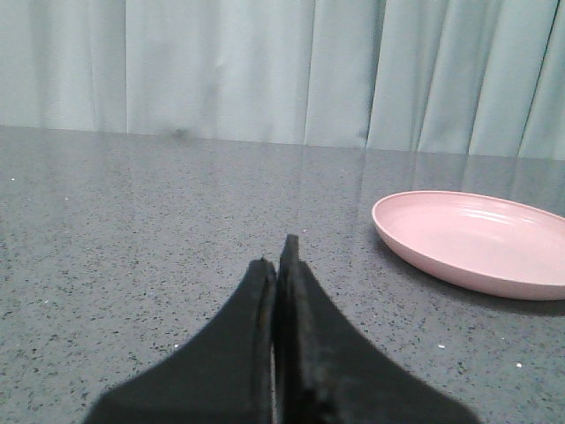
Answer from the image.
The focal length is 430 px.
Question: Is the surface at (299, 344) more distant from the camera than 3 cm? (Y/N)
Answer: Y

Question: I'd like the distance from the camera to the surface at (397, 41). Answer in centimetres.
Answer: 73.4 cm

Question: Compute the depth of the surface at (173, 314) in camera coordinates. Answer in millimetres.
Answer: 285 mm

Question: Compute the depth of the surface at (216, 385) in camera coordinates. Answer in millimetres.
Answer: 61 mm

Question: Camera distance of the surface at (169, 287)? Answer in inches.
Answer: 12.4 in

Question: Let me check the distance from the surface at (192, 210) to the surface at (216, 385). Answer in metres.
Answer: 0.408 m

